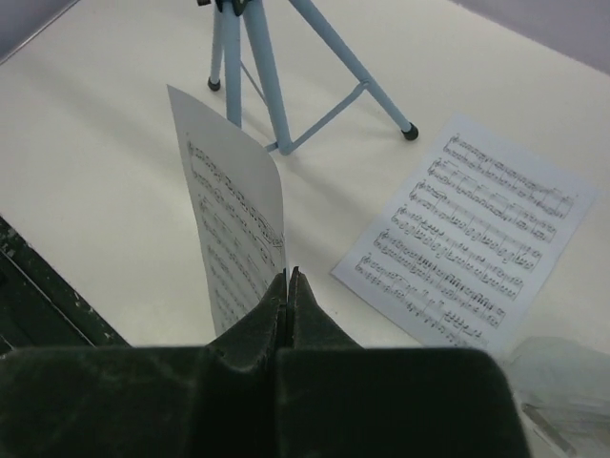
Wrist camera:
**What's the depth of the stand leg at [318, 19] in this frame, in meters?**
The range from the camera to the stand leg at [318, 19] is 0.323 meters.

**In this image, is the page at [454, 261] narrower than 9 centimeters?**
No

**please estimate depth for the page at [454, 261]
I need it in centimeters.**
The page at [454, 261] sits 46.6 centimeters from the camera.

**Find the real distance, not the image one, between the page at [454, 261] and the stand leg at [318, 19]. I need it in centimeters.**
The vector from the page at [454, 261] to the stand leg at [318, 19] has a length of 31.6 centimeters.

